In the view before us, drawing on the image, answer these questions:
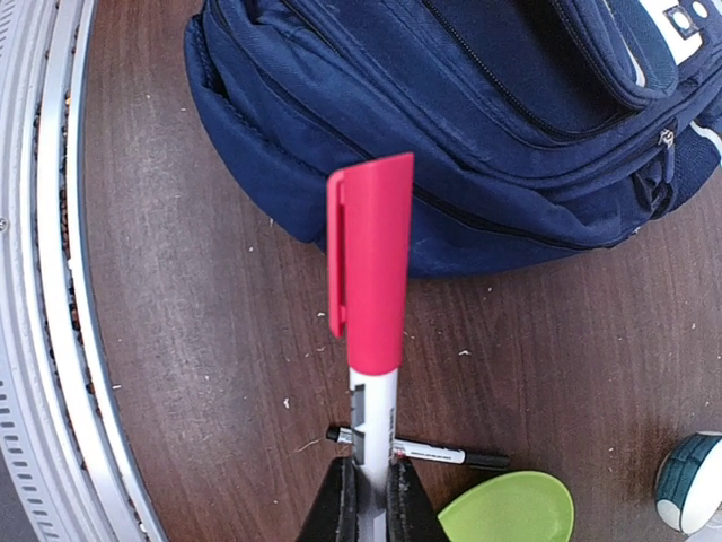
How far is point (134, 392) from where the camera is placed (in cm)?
21.7

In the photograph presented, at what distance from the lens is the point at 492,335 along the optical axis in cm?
26.4

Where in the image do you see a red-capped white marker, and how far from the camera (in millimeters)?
(372, 260), 62 millimeters

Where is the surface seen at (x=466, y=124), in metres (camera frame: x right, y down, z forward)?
(0.041, -0.059, 0.145)

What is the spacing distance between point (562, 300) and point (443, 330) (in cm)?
10.6

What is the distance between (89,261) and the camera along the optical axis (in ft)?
0.712

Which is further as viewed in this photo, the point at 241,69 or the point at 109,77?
the point at 109,77

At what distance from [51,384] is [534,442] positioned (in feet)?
1.221

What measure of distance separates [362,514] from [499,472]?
231 mm

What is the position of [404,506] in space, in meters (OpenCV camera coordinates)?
(0.008, 0.047, 0.066)

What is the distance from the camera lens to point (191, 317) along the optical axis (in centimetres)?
22.8

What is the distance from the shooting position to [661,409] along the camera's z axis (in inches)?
11.66

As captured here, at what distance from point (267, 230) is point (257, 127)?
0.254ft

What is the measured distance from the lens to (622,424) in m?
0.284

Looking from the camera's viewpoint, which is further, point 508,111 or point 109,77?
point 109,77

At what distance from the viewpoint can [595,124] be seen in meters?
0.139

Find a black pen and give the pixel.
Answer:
(420,454)

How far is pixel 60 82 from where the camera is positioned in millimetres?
217

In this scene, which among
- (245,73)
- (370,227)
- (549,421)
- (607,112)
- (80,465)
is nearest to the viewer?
(370,227)
